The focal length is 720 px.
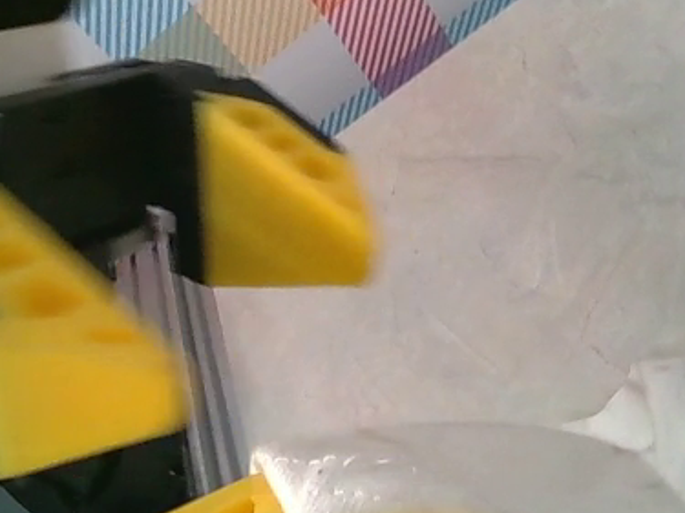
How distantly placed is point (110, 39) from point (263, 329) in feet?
0.96

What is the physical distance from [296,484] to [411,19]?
2.202 ft

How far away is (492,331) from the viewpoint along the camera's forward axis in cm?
45.0

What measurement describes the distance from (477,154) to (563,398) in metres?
0.22

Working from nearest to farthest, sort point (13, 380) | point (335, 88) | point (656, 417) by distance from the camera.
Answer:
point (13, 380) → point (656, 417) → point (335, 88)

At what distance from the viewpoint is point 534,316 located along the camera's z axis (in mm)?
441

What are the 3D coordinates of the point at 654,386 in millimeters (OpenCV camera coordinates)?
(147, 61, 351)

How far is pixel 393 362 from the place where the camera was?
47.7 cm

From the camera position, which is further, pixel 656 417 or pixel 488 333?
pixel 488 333

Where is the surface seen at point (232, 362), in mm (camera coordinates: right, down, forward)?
(-87, 83, 563)

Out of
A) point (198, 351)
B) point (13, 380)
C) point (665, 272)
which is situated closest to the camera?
point (13, 380)

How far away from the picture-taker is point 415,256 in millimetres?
524

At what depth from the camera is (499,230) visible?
49.5 centimetres

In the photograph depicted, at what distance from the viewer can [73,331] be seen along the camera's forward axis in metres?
0.12

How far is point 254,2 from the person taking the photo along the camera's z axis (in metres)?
0.64

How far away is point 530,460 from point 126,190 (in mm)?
263

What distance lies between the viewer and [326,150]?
19.5cm

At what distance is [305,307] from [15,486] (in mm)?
240

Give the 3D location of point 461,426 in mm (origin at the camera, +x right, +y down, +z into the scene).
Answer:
(67, 97, 420)

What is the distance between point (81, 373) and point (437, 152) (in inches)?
19.27

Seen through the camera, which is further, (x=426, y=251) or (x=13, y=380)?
(x=426, y=251)

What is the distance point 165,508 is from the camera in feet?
1.59

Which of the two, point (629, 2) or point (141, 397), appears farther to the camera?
point (629, 2)
